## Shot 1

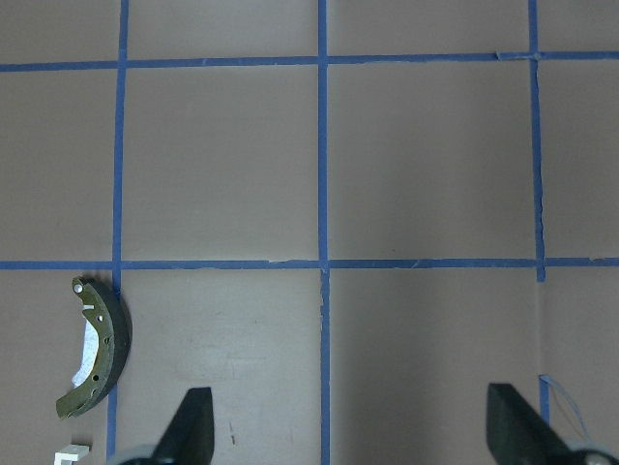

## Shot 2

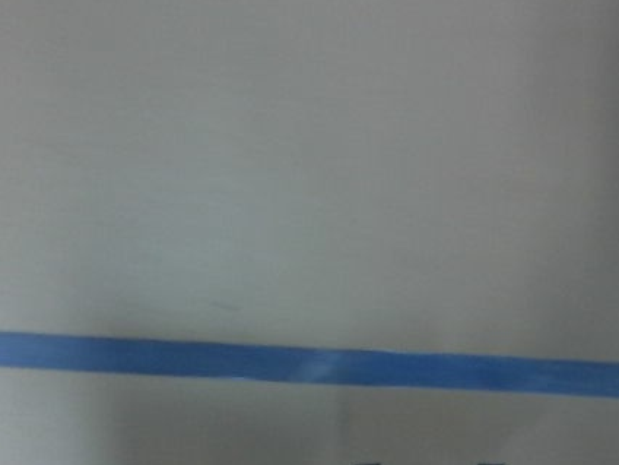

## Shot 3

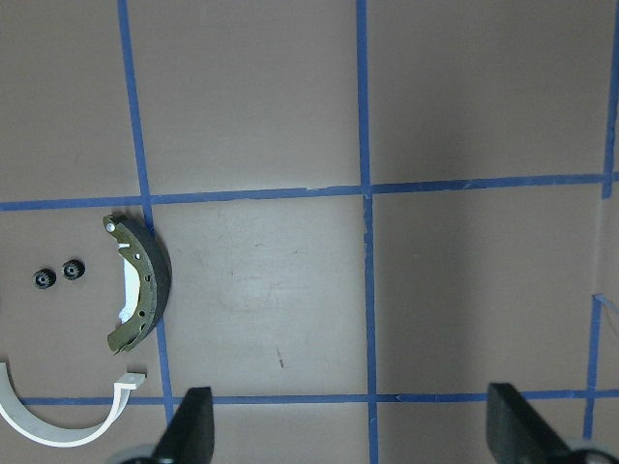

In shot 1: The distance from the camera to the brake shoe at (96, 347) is 49.7 centimetres.
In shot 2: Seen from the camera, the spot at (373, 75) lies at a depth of 18.6 centimetres.
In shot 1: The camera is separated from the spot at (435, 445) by 49.1 centimetres.
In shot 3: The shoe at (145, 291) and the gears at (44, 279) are 12.7 centimetres apart.
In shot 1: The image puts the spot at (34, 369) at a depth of 51.2 centimetres.
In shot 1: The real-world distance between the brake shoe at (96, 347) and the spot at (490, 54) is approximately 55.8 centimetres.
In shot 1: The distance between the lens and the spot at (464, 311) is 50.0 centimetres.
